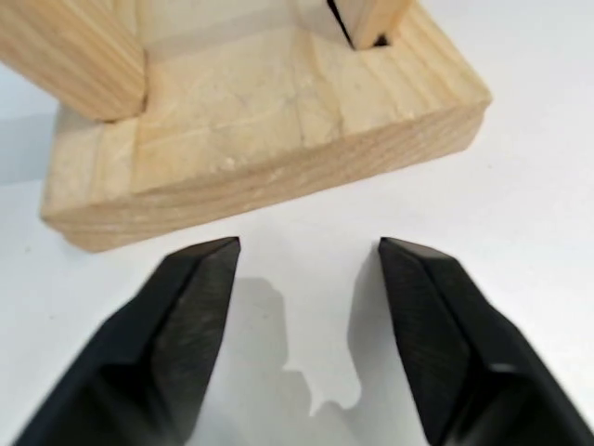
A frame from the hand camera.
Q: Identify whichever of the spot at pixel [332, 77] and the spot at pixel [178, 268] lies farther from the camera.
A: spot at pixel [332, 77]
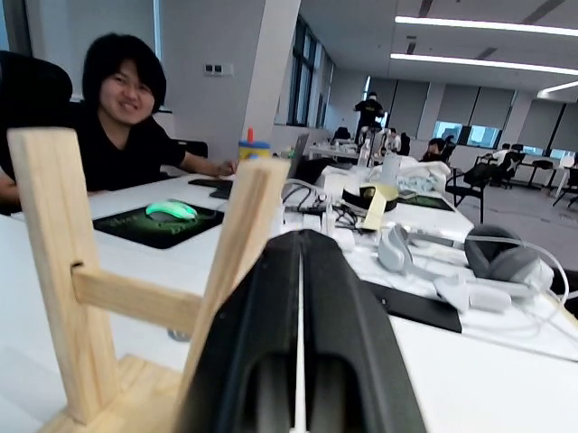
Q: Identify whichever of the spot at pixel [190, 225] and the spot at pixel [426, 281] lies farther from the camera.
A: spot at pixel [190, 225]
